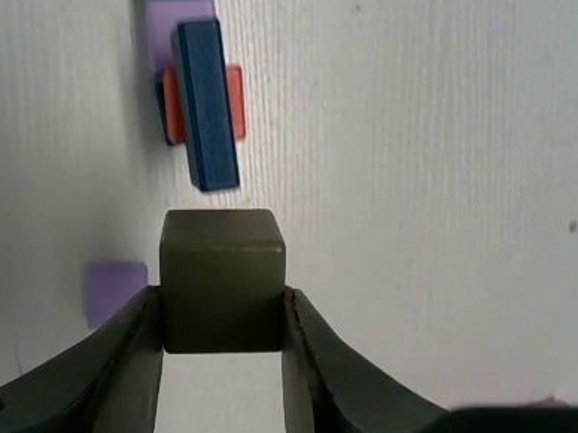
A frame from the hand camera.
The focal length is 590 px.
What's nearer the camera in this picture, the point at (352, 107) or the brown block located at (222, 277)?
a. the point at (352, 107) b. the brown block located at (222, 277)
b. the brown block located at (222, 277)
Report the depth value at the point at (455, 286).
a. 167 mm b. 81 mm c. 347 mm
c. 347 mm
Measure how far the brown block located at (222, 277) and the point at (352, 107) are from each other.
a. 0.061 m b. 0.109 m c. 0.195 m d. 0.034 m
c. 0.195 m
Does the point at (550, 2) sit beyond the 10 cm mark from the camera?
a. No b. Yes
b. Yes
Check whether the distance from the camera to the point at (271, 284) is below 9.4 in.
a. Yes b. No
a. Yes
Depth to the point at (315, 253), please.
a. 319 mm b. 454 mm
a. 319 mm
